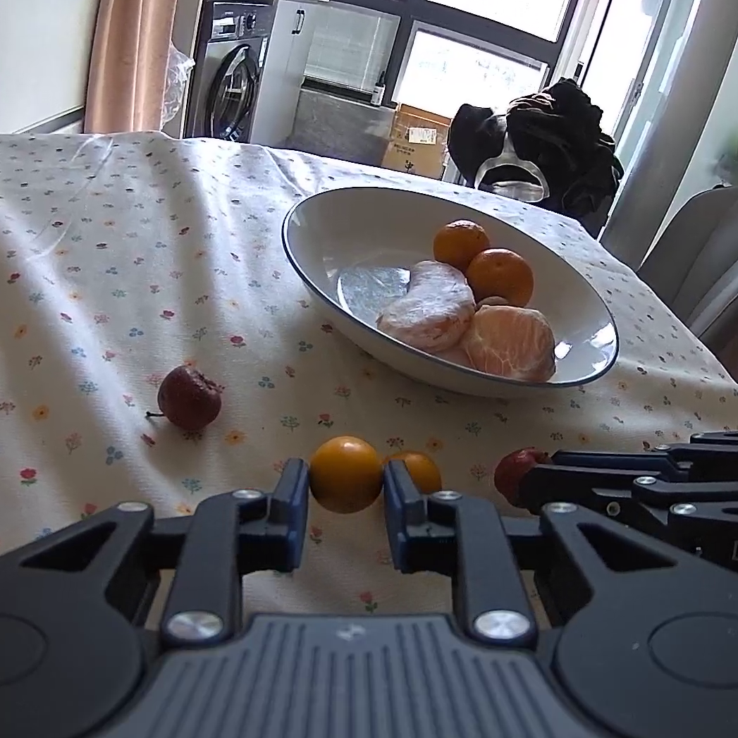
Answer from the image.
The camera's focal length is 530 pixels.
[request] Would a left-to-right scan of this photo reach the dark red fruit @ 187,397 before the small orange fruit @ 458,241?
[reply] yes
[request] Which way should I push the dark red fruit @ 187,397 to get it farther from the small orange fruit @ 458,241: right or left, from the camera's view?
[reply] left
